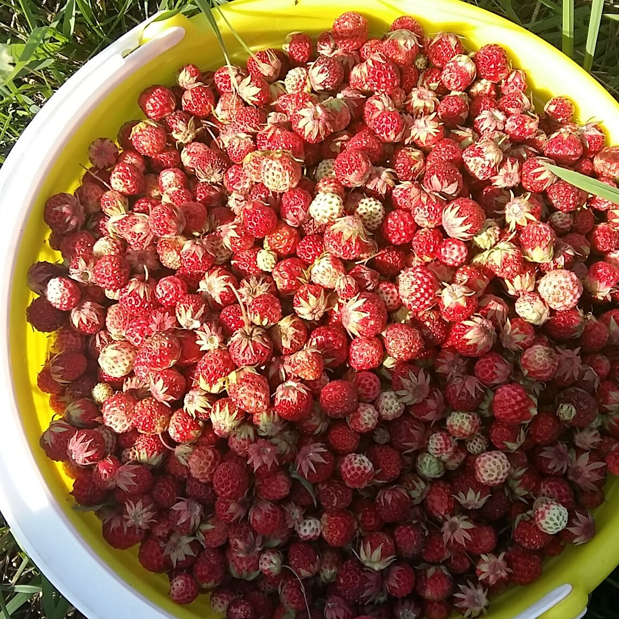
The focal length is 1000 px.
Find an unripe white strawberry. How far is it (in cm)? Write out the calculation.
Pixel: (549, 515)
Edges: (535, 499), (562, 530)
Span in pixels = sqrt((562 - 535)^2 + (530 - 499)^2) = 41 px
True span ≈ 1.5 cm
Distance from the camera = focal length * true span / span in pixels = 1000 * 1.5 / 41 = 36.6 cm
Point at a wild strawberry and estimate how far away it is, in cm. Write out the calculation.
Pixel: (418, 288)
Edges: (414, 267), (422, 310)
Span in pixels = sqrt((422 - 414)^2 + (310 - 267)^2) = 44 px
True span ≈ 1.6 cm
Distance from the camera = focal length * true span / span in pixels = 1000 * 1.6 / 44 = 36.4 cm
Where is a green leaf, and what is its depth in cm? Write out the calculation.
Pixel: (302, 482)
Edges: (290, 465), (316, 504)
Span in pixels = sqrt((316 - 290)^2 + (504 - 465)^2) = 47 px
True span ≈ 1.7 cm
Distance from the camera = focal length * true span / span in pixels = 1000 * 1.7 / 47 = 36.2 cm
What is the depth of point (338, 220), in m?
0.37
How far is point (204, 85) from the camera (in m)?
0.40
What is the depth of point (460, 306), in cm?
36.7
